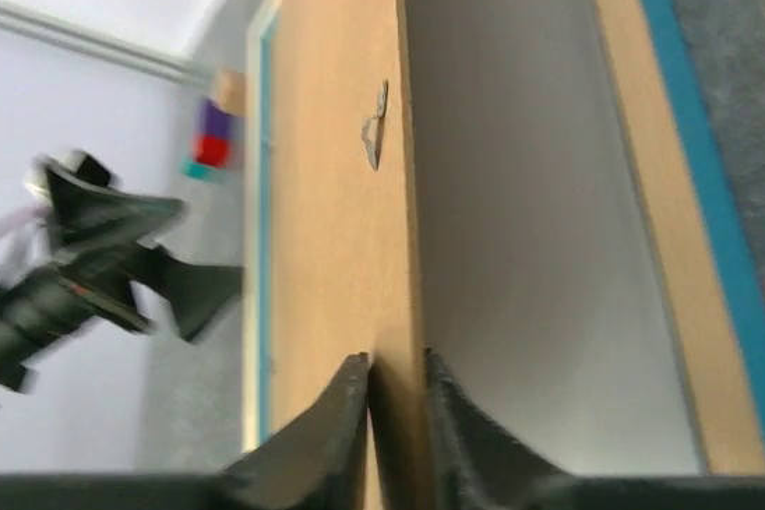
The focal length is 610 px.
The fingertips would come level with the small metal clip after a forward move of 51 mm.
In this image, the wood strip at [707, 338] sits on the gripper's right.
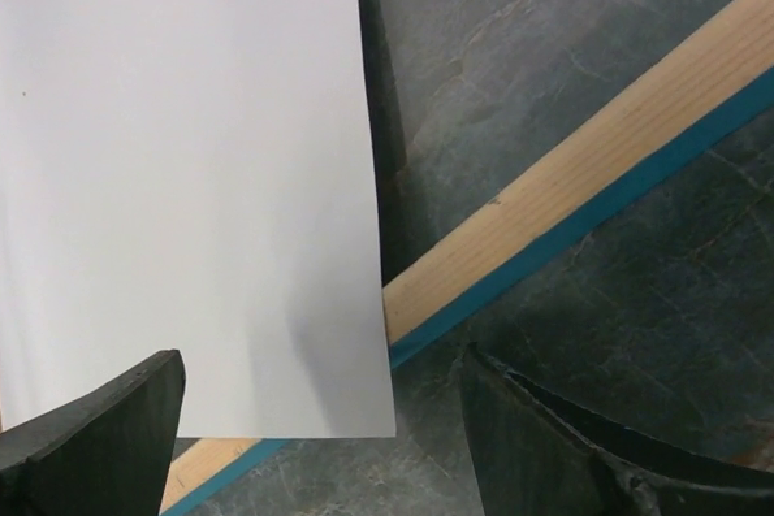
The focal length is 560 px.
The fingertips would come level with the sheet at [173, 134] after a forward move of 115 mm.
In this image, the sheet at [173, 134] sits on the gripper's left.
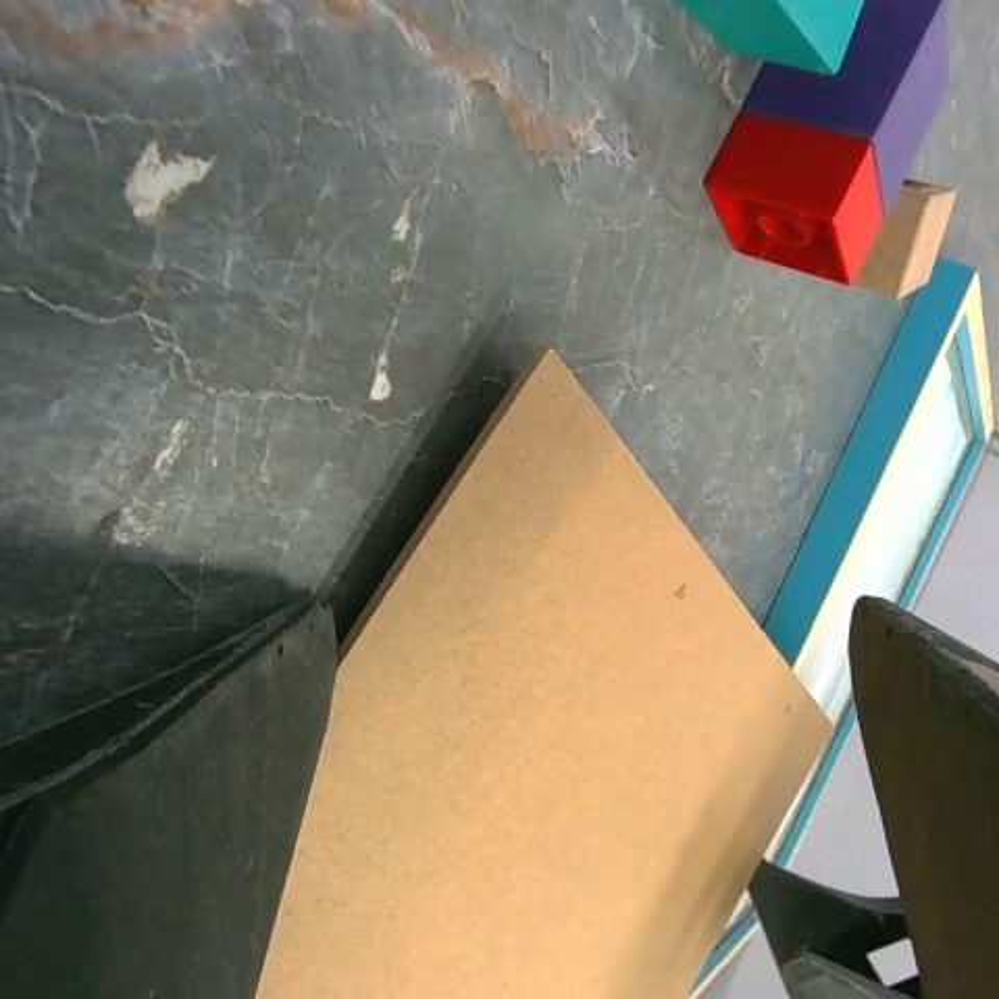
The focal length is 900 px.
The fingertips would come level with the teal block at [793, 42] after a forward move of 90 mm.
In this image, the teal block at [793, 42] sits on the gripper's right.
